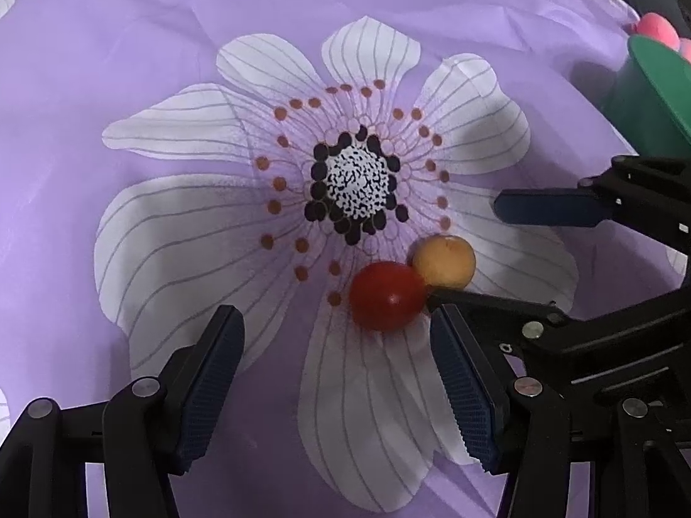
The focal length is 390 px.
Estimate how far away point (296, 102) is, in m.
0.17
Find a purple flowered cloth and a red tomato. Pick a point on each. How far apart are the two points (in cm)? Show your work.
Purple flowered cloth: at (159, 133), depth ≈ 14.6 cm
Red tomato: at (386, 292), depth ≈ 13.8 cm
Difference in the image plane ≈ 11.1 cm
Depth difference = 14.6 − 13.8 = 0.8 cm
Distance = √(difference in the image plane² + depth difference²) = √(11.1² + 0.8²) = 11.1 cm
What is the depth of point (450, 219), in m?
0.18
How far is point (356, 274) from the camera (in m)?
0.15
